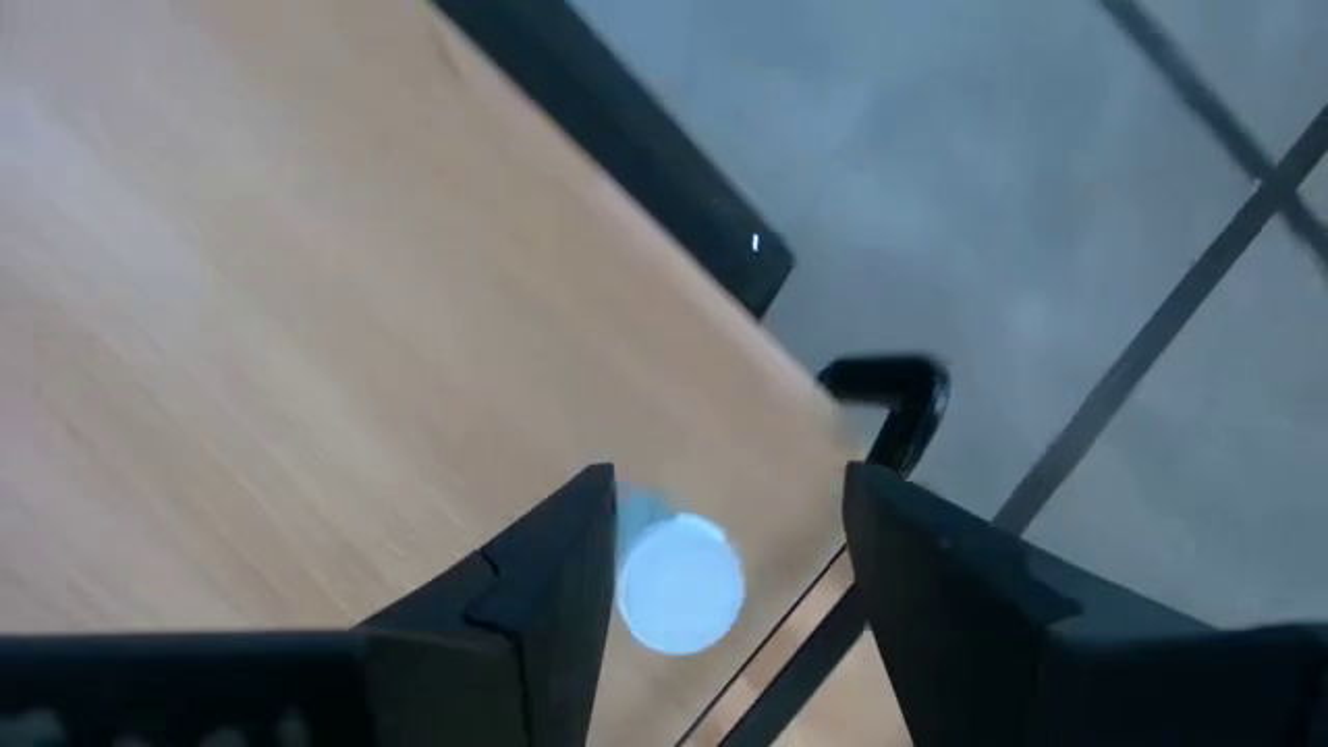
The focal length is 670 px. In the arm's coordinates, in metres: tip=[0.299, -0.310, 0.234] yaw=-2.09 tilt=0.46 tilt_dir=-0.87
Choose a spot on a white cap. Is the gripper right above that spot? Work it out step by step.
White cap: pixel (679, 571)
Spot straight below the gripper: (663, 458)
Offset right in the picture ≈ -0.005 m (as if seen from straight overhead; perspective puts the point's pixel right of the landing spot)
Offset up in the picture ≈ -0.019 m
Picture right, in the arm's axes = (cos(yaw), sin(yaw)) = (cos(-2.09), sin(-2.09)) = (-0.496, -0.868)
Picture up, in the arm's axes = (-sin(yaw), cos(yaw)) = (0.868, -0.496)
Move = offset right × picture right + offset up × picture up = -0.005 × (-0.496, -0.868) + (-0.019) × (0.868, -0.496) = (-0.014, 0.014) m
Target = tip + move = (0.299, -0.310) + (-0.014, 0.014) = (0.285, -0.296) m
Length of the move = √((-0.014)² + 0.014²) = 0.01980 m
Lined up (within 0.02 m)? 0.01980 < 0.02, so yes
